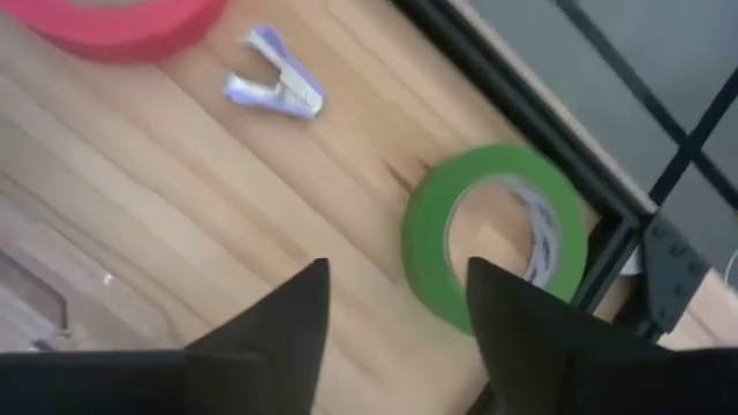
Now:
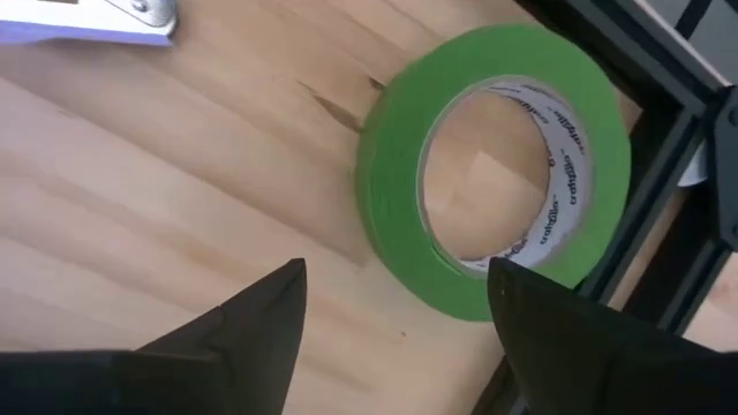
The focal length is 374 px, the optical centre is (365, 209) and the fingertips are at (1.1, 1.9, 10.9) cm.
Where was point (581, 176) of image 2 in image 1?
[553, 254]
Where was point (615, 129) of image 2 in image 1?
[578, 226]
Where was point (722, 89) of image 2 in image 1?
[647, 214]
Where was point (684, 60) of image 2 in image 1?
[620, 189]
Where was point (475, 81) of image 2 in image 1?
[489, 175]
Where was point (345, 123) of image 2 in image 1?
[402, 186]
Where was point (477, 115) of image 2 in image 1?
[488, 199]
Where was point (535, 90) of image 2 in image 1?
[527, 188]
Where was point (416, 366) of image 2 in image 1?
[423, 370]
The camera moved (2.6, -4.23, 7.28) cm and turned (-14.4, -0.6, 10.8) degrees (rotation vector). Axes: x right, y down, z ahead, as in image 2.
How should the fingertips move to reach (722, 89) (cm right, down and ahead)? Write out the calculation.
In image 1: (647, 214)
Lens distortion: small
Without the rotation = (647, 214) rotated by (14.4, 0.6, -10.8) degrees = (653, 61)
Shift in x = 653 − 722 = -69 px
Pixels from centre = 653 − 365 = 288 px
Depth = (focal length × move right − pixels from centre × move ahead) ÷ shift = (374 × 2.6 − 288 × 7.28) ÷ (-69) = (972.4 − 2096.64) ÷ (-69) = -1124.24 ÷ (-69) = 16.3 cm
Right of the camera = (x − centre x) × depth ÷ focal length = (722 − 365) × 16.3 ÷ 374 = 15.6 cm
Down from the camera = (y − centre y) × depth ÷ focal length = (89 − 209) × 16.3 ÷ 374 = -5.2 cm
Offset = (right, down, depth) − fingertips = (15.6, -5.2, 16.3) − (1.1, 1.9, 10.9) = (14.5, -7.1, 5.4) cm
Would closing now pinch that exact spot? no
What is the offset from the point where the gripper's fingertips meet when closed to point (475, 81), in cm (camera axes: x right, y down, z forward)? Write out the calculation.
In image 1: (489, 175)
Lens distortion: small
Without the rotation = (489, 175) rotated by (14.4, 0.6, -10.8) degrees = (483, 51)
Shift in y = 51 − 81 = -30 px
Pixels from centre = 51 − 209 = -158 px
Depth = (focal length × move down − pixels from centre × move ahead) ÷ shift = (374 × (-4.23) − (-158) × 7.28) ÷ (-30) = (-1582.02 − (-1150.24)) ÷ (-30) = -431.78 ÷ (-30) = 14.4 cm
Right of the camera = (x − centre x) × depth ÷ focal length = (475 − 365) × 14.4 ÷ 374 = 4.2 cm
Down from the camera = (y − centre y) × depth ÷ focal length = (81 − 209) × 14.4 ÷ 374 = -4.9 cm
Offset = (right, down, depth) − fingertips = (4.2, -4.9, 14.4) − (1.1, 1.9, 10.9) = (3.1, -6.8, 3.5) cm
Would closing now pinch that exact spot? no
